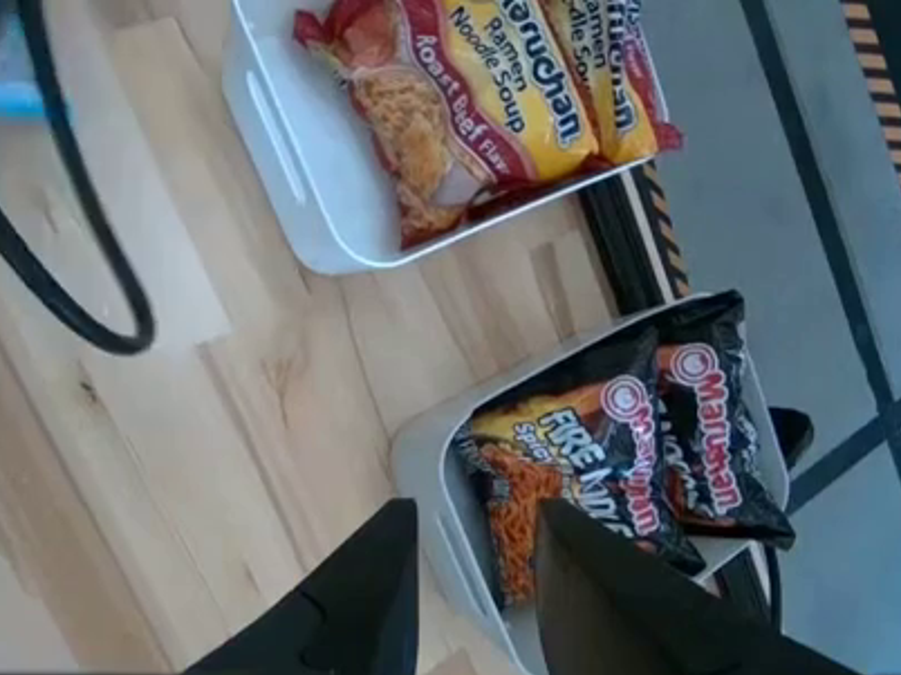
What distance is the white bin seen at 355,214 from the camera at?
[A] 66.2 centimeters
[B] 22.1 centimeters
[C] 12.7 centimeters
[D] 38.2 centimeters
D
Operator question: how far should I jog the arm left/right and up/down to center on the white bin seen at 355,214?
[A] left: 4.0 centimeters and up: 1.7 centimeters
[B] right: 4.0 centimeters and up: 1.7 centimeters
A
